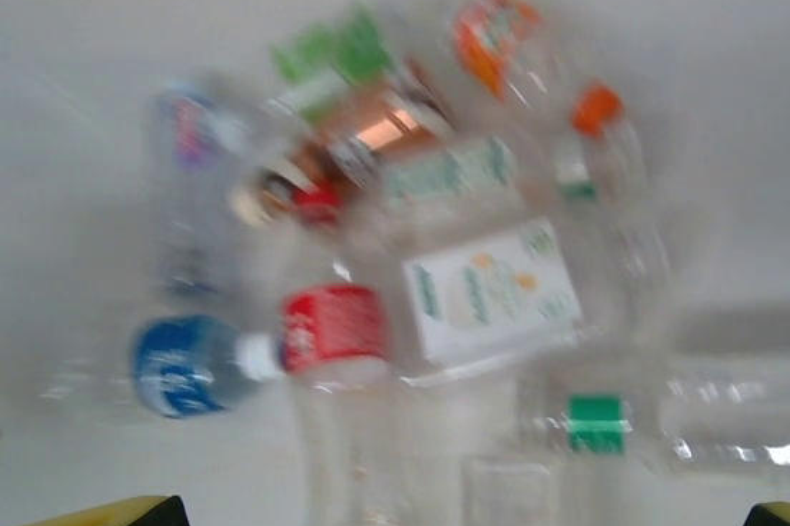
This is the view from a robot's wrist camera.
If the orange label at (494,22) were nudged slightly to the left from the camera's view, would the orange label at (494,22) and the red label at (332,322) end up further apart or closer together?
Answer:
Closer together
If the wrist rolled 180 degrees so the camera is upside down, would the orange label at (494,22) show up to the left or right of the red label at (332,322)?
Answer:
Left
If paint floods the photo upward from the bottom, does the red label at (332,322) stay clear of it longer than the orange label at (494,22)?
Answer:
No
